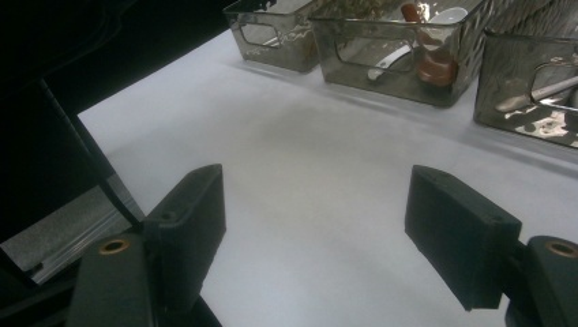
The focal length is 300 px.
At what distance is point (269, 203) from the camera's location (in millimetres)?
245

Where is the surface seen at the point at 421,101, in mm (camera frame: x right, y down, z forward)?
(124, -58, 274)

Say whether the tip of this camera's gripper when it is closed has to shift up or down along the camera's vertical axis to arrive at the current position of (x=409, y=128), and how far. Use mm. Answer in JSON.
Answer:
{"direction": "up", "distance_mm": 37}

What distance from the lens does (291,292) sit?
7.38 inches

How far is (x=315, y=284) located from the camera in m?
0.187

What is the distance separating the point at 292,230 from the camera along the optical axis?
0.220m

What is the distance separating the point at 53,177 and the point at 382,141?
148.9cm

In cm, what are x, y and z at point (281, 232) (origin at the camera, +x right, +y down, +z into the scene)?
(-0.5, 5.1, 22.2)

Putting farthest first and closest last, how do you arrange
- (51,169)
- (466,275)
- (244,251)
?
(51,169) > (244,251) > (466,275)

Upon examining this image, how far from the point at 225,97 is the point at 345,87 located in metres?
0.162

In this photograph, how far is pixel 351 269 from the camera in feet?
0.614

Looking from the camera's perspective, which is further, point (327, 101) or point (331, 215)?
point (327, 101)

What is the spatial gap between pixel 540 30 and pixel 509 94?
112 millimetres

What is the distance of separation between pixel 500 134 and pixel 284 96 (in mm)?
224

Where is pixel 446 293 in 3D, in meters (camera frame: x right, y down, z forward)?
(0.087, 0.072, 0.163)

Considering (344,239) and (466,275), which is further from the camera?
(344,239)

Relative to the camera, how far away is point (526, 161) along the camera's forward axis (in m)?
0.206

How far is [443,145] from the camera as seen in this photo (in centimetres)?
23.7

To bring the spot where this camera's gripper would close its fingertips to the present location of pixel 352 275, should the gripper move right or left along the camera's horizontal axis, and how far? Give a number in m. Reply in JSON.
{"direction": "right", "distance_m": 0.031}

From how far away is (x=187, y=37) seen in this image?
3.724 feet

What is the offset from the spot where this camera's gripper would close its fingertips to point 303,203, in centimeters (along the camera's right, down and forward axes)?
(0.3, 2.5, 12.3)

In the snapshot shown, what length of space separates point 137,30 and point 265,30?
2.985 feet

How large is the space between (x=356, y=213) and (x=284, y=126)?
0.138 meters

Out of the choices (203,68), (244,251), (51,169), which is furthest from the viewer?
(51,169)

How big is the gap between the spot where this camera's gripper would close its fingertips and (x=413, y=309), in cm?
10.7

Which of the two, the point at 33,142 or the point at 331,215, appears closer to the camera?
the point at 331,215

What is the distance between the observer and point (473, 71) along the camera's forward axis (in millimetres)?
268
